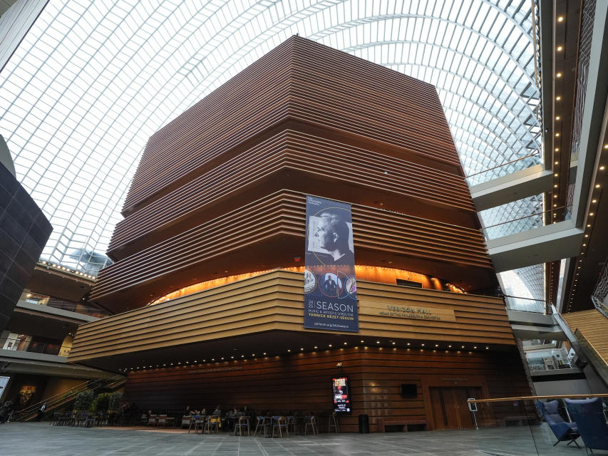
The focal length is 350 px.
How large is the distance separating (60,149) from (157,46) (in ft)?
35.4

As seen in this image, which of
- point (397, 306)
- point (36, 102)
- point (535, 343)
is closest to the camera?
point (397, 306)

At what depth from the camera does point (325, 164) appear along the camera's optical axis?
12274mm

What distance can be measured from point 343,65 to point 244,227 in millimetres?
10157

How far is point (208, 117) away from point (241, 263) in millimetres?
8871

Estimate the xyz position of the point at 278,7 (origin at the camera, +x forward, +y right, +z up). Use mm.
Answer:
(24883, -1773, 15573)

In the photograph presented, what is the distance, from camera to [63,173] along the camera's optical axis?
28.5 m

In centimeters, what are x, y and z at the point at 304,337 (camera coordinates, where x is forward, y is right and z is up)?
(982, 1, -305)

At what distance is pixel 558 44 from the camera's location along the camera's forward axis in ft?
33.4

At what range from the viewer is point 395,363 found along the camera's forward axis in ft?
37.6

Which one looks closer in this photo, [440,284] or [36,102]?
[440,284]

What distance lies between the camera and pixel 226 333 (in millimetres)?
9628

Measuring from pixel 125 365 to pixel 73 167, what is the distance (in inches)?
783

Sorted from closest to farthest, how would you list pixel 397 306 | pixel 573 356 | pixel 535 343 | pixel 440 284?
1. pixel 397 306
2. pixel 440 284
3. pixel 573 356
4. pixel 535 343

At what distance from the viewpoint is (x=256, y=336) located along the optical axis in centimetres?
987

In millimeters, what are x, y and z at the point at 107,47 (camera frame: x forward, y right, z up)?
(25104, -13608, 12596)

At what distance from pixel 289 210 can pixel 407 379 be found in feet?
22.2

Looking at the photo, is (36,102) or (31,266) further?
(36,102)

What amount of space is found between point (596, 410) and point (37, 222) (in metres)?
14.9

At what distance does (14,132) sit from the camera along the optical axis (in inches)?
978

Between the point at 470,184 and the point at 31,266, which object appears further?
the point at 470,184

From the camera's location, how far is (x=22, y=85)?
23899 millimetres

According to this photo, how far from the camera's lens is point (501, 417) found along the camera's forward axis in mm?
5687
